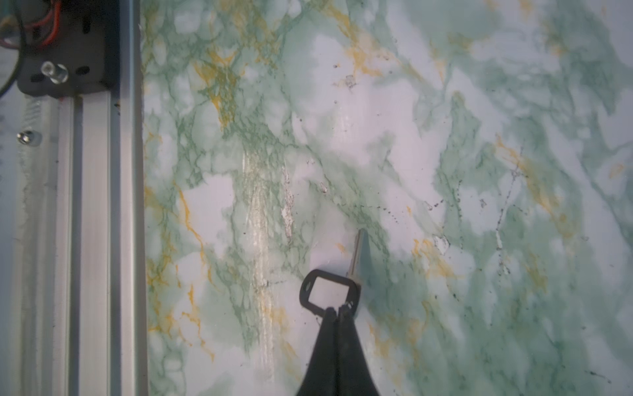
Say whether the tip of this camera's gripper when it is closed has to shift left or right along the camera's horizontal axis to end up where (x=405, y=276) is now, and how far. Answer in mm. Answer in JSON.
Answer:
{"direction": "right", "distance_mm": 47}

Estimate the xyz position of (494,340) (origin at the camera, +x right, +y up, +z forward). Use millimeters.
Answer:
(97, -86, 136)

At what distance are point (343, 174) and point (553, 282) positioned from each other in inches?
5.72

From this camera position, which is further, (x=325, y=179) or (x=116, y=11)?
(x=116, y=11)

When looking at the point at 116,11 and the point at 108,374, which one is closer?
the point at 108,374

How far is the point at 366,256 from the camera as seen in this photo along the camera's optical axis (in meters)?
0.145

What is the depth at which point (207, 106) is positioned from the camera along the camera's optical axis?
0.536 ft

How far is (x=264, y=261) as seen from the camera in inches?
5.85

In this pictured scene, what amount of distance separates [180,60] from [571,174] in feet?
0.933

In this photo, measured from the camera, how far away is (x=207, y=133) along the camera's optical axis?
16.1 centimetres

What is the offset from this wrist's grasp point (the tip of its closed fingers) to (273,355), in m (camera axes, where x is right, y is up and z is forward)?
(-0.038, -0.048, 0.048)

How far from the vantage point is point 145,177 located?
0.161 meters

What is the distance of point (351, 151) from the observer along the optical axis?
6.04 inches

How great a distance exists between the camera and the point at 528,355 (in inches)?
5.26

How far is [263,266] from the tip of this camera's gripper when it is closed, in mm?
71

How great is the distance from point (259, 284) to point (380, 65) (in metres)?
0.166

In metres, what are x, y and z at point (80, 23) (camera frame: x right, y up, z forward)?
(-0.190, 0.117, 0.166)

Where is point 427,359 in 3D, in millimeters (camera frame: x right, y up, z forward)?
(57, -97, 137)

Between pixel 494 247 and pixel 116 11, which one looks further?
pixel 116 11

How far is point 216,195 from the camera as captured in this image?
0.511 feet

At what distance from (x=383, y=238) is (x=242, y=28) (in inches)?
7.08

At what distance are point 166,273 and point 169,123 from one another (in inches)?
3.97

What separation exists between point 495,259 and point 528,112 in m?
0.095

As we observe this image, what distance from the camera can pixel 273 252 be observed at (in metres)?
0.149

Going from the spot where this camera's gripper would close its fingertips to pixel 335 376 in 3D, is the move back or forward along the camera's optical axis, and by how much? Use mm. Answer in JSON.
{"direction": "back", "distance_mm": 35}
